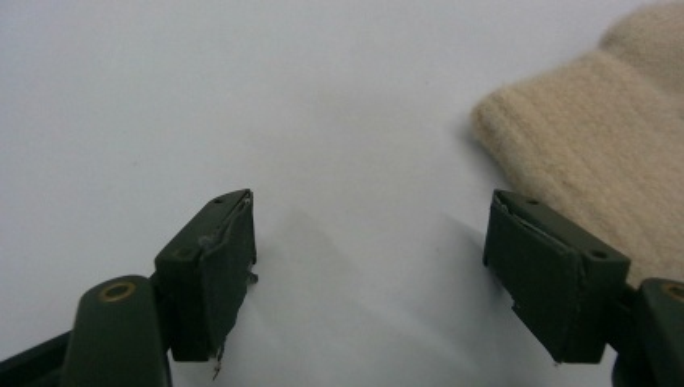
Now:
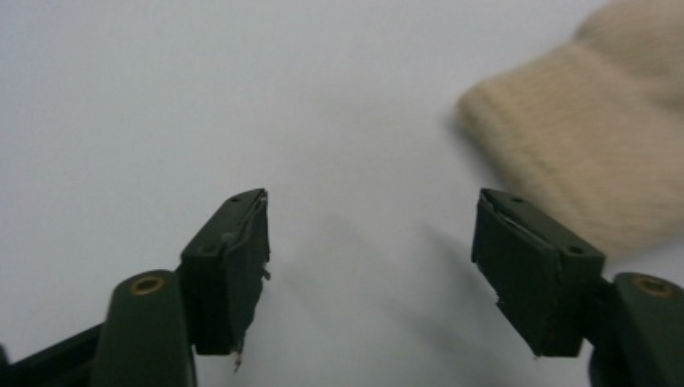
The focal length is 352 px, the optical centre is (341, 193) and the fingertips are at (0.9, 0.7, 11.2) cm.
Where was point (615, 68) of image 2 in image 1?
[648, 80]
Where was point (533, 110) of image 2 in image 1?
[558, 124]
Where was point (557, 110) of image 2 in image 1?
[584, 124]
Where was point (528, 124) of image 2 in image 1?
[552, 139]
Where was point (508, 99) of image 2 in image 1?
[531, 110]
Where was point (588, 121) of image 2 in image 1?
[618, 138]
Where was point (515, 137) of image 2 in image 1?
[538, 153]
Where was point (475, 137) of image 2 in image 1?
[490, 151]
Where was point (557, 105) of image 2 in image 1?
[584, 119]
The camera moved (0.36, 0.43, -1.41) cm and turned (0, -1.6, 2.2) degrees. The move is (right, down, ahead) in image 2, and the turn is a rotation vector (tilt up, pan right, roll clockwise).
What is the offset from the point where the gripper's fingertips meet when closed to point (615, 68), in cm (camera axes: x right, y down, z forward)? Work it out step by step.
Same point in image 1: (648, 80)
Lens distortion: small
With the camera's turn undone = (648, 80) rotated by (0, 1.6, -2.2) degrees = (661, 65)
Parallax in x = 661 − 615 = 46 px
Pixels from centre = 661 − 341 = 320 px
Depth = (focal length × move right − pixels from centre × move ahead) / parallax = (352 × 0.36 − 320 × (-1.41)) / 46 = (126.72 − (-451.2)) / 46 = 577.92 / 46 = 12.6 cm
Right of the camera = (x − centre x) × depth / focal length = (615 − 341) × 12.6 / 352 = 9.8 cm
Down from the camera = (y − centre y) × depth / focal length = (68 − 193) × 12.6 / 352 = -4.5 cm
Offset = (right, down, depth) − fingertips = (9.8, -4.5, 12.6) − (0.9, 0.7, 11.2) = (8.9, -5.2, 1.4) cm
Between the fingers? no
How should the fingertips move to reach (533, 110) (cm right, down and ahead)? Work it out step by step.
Same point in image 1: (558, 124)
Lens distortion: small
With the camera's turn undone = (558, 124) rotated by (0, 1.6, -2.2) degrees = (569, 114)
Parallax in x = 569 − 533 = 36 px
Pixels from centre = 569 − 341 = 228 px
Depth = (focal length × move right − pixels from centre × move ahead) / parallax = (352 × 0.36 − 228 × (-1.41)) / 36 = (126.72 − (-321.48)) / 36 = 448.2 / 36 = 12.4 cm
Right of the camera = (x − centre x) × depth / focal length = (533 − 341) × 12.4 / 352 = 6.8 cm
Down from the camera = (y − centre y) × depth / focal length = (110 − 193) × 12.4 / 352 = -2.9 cm
Offset = (right, down, depth) − fingertips = (6.8, -2.9, 12.4) − (0.9, 0.7, 11.2) = (5.9, -3.6, 1.2) cm
Between the fingers? no
